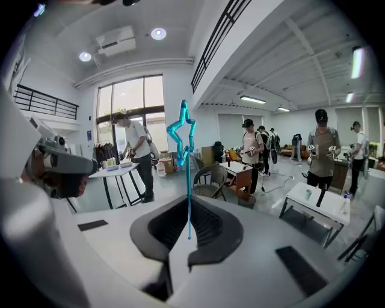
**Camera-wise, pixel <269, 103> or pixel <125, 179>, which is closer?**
Pixel <125, 179>

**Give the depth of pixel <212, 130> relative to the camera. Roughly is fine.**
4.1 m

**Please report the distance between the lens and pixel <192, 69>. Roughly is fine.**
3.5 m

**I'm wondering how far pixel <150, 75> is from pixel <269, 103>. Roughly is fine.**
5.7 m

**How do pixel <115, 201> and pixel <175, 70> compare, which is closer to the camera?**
Pixel <115, 201>

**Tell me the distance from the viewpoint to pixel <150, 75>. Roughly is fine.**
3.4 m

